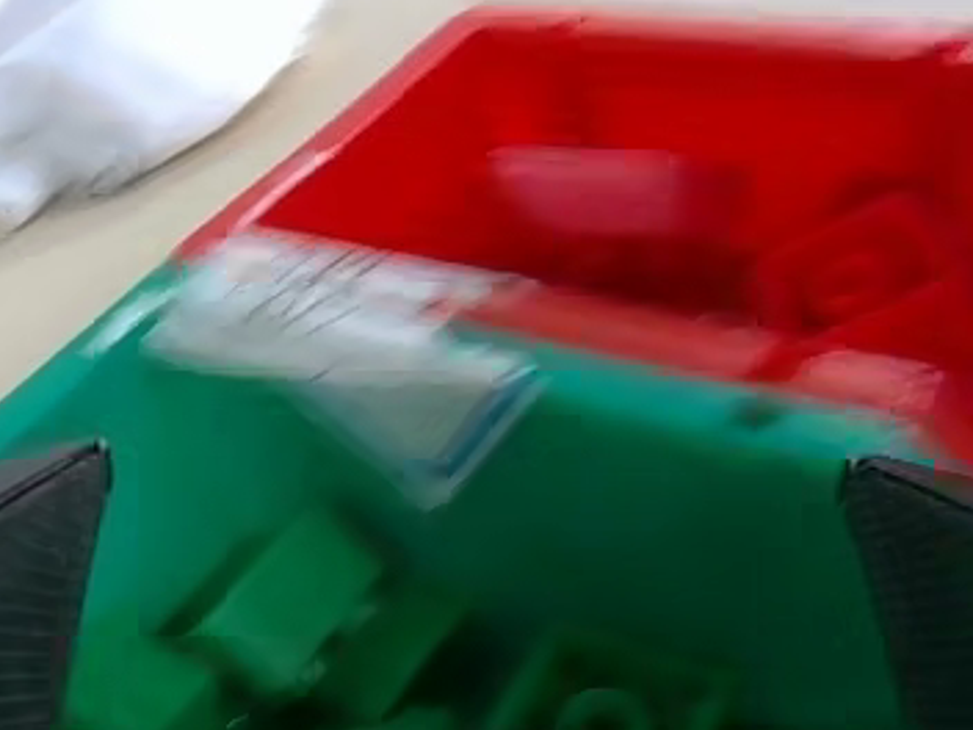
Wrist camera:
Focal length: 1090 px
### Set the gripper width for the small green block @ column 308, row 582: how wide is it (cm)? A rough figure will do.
2 cm or so.

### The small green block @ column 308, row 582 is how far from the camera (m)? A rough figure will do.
The camera is 0.21 m from the small green block @ column 308, row 582.

